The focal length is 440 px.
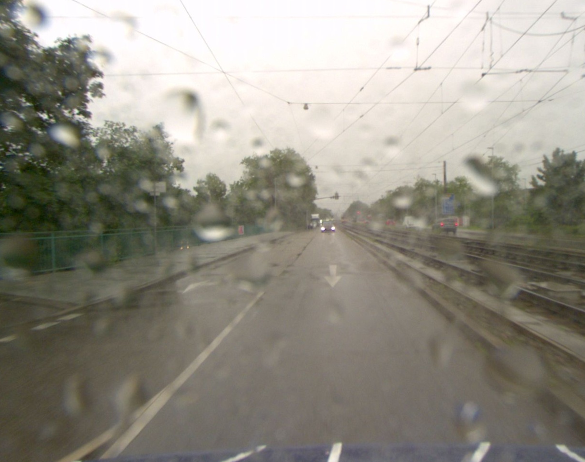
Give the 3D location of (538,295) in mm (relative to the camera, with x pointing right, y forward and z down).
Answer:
(4650, 7768, 1209)

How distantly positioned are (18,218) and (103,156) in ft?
16.6

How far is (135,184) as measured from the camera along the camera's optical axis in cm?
2087

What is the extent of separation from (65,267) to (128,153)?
7959 millimetres

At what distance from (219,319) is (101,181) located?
582 inches

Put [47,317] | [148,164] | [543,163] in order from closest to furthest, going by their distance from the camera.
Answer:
1. [47,317]
2. [148,164]
3. [543,163]

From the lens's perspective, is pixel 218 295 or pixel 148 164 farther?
pixel 148 164

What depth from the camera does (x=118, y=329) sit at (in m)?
7.89

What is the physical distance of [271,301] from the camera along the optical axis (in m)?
9.45

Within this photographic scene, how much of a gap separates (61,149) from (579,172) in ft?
106

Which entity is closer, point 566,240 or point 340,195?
point 566,240

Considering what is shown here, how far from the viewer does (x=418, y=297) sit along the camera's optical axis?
8525mm

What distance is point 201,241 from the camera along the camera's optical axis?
1149 inches

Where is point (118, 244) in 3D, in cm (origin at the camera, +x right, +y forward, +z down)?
(-673, 1813, 53)

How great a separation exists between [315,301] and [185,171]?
1768 centimetres

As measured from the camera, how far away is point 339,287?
35.7 ft

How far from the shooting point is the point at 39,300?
10790 millimetres

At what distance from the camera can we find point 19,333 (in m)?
8.16

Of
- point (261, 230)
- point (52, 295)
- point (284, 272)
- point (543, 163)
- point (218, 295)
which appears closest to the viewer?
point (218, 295)

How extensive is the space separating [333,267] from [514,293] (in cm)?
716

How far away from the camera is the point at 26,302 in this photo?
10.5m

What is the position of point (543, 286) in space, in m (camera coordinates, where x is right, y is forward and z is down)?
(5.66, 9.24, 1.25)

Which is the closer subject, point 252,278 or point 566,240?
point 252,278
